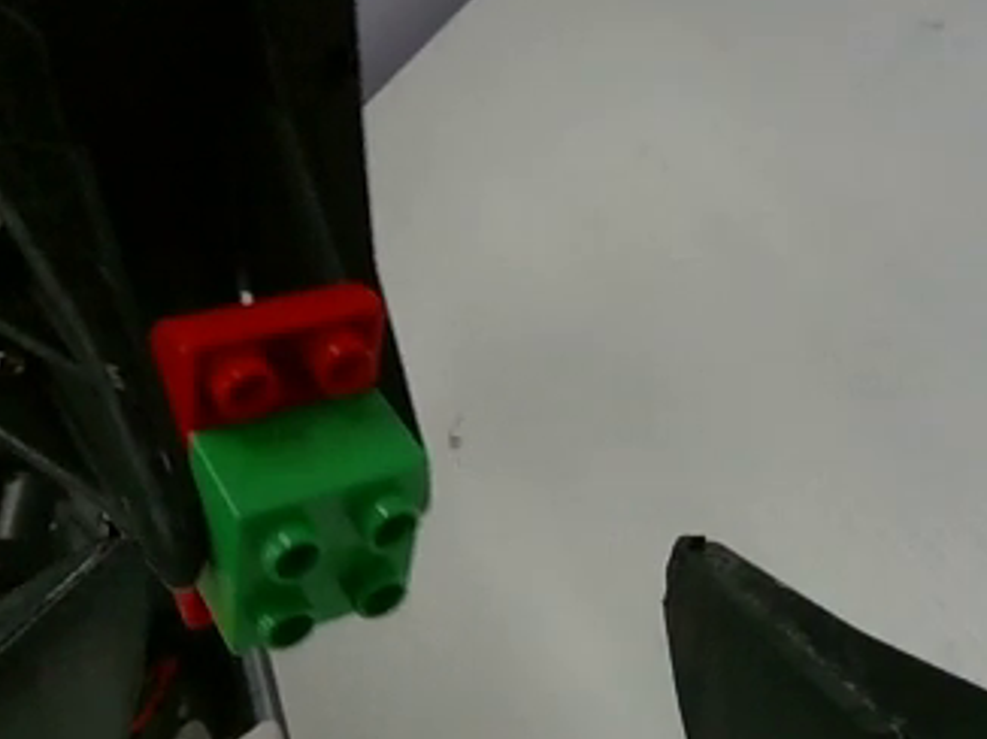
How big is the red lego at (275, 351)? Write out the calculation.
Actual size ≈ 3.4 cm
Opposite edges: (165, 385), (382, 320)
Apparent size = √((382 - 165)² + (385 - 320)²) = 227 px
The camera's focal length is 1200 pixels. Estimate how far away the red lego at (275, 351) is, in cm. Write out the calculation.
Depth = focal length × actual size / apparent size = 1200 × 3.4 / 227 = 18.0 cm
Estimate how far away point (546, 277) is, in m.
0.573
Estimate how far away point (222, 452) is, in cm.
17.4
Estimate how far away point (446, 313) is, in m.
0.611
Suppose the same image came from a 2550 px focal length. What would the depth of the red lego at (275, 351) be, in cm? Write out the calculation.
Depth = focal length × actual size / apparent size = 2550 × 3.4 / 227 = 38.2 cm
